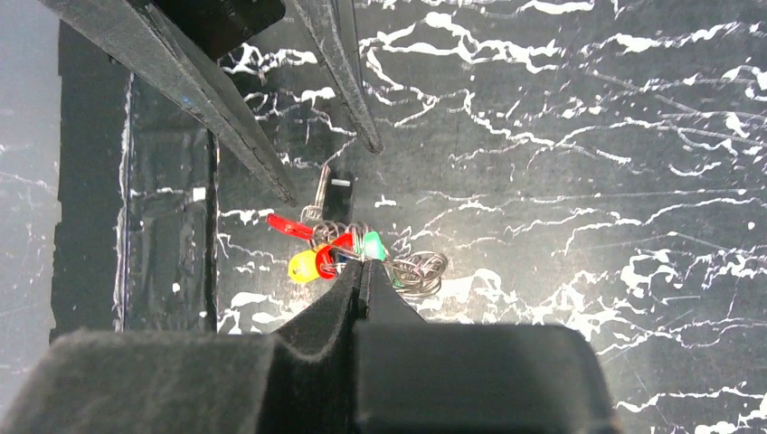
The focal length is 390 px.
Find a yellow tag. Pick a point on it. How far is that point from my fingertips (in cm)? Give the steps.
Where the fingertips would meet: at (363, 267), depth ≈ 14.9 cm
Yellow tag: at (302, 266), depth ≈ 28.3 cm
Forward = object depth - fingertip depth = 28.3 - 14.9 = 13.4 cm
Right of the fingertips ≈ -5.1 cm
Down from the fingertips ≈ 1.5 cm
Total distance = √(forward² + right² + down²) = √(13.4² + (-5.1)² + 1.5²) = 14.4 cm
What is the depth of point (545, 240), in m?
0.299
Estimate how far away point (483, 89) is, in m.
0.315
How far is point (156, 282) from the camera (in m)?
0.300
